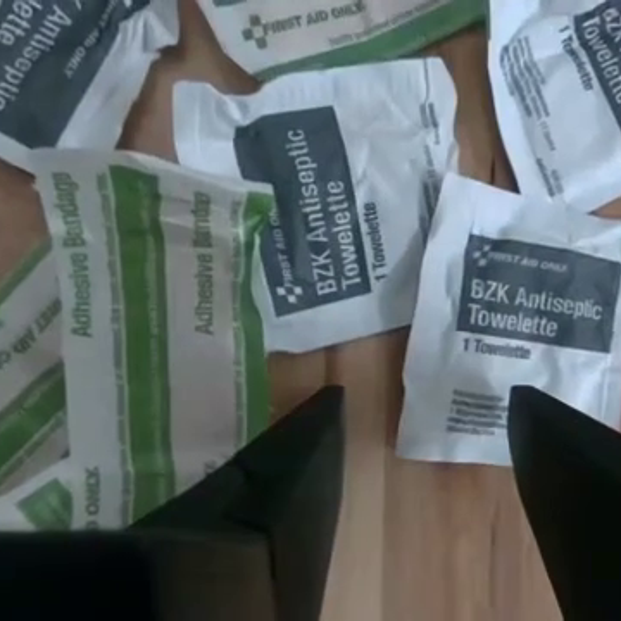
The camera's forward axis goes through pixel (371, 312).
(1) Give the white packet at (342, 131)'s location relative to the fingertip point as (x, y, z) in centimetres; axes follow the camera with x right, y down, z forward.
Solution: [-1.8, -5.3, -0.2]
